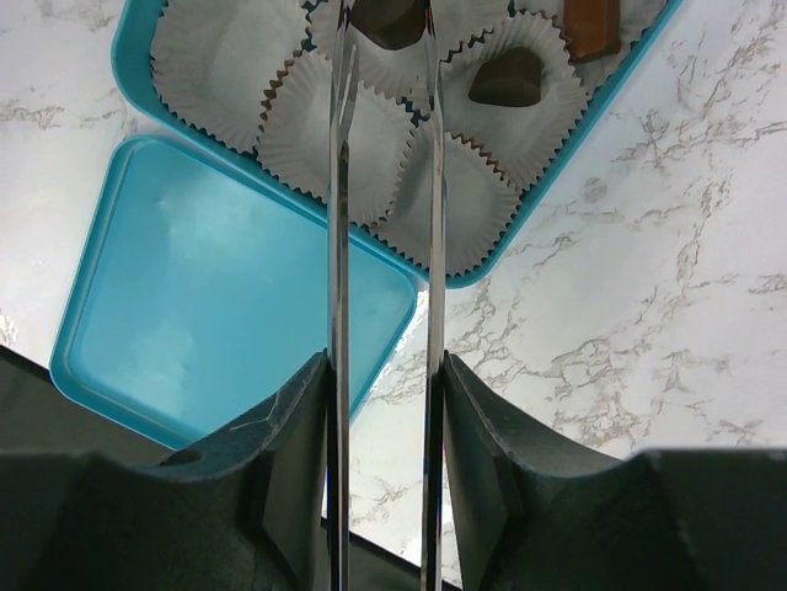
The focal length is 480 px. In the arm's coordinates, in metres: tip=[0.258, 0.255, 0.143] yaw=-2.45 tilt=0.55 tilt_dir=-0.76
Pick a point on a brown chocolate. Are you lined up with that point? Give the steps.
Brown chocolate: pixel (507, 80)
Going straight down, the gripper lands at: (404, 262)
Error right in the picture ≈ 0.048 m
Error up in the picture ≈ 0.093 m
Picture right, in the arm's axes = (cos(yaw), sin(yaw)) = (cos(-2.45), sin(-2.45)) = (-0.770, -0.638)
Picture up, in the arm's axes = (-sin(yaw), cos(yaw)) = (0.638, -0.770)
Move = error right * picture right + error up * picture up = 0.048 * (-0.770, -0.638) + 0.093 * (0.638, -0.770) = (0.022, -0.102) m
New position = tip + move = (0.258, 0.255) + (0.022, -0.102) = (0.280, 0.153) m
Length of the move = sqrt(0.022^2 + (-0.102)^2) = 0.104 m
Lined up (within 0.02 m)? 0.104 >= 0.02, so no
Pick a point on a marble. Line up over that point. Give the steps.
Marble: pixel (627, 320)
Going straight down, the gripper lands at: (404, 262)
Error right in the picture ≈ 0.130 m
Error up in the picture ≈ -0.033 m
Picture right, in the arm's axes = (cos(yaw), sin(yaw)) = (cos(-2.45), sin(-2.45)) = (-0.770, -0.638)
Picture up, in the arm's axes = (-sin(yaw), cos(yaw)) = (0.638, -0.770)
Move = error right * picture right + error up * picture up = 0.130 * (-0.770, -0.638) + (-0.033) * (0.638, -0.770) = (-0.121, -0.058) m
New position = tip + move = (0.258, 0.255) + (-0.121, -0.058) = (0.137, 0.197) m
Length of the move = sqrt((-0.121)^2 + (-0.058)^2) = 0.134 m
Lined up before the move (within 0.02 m)? 0.134 >= 0.02, so no
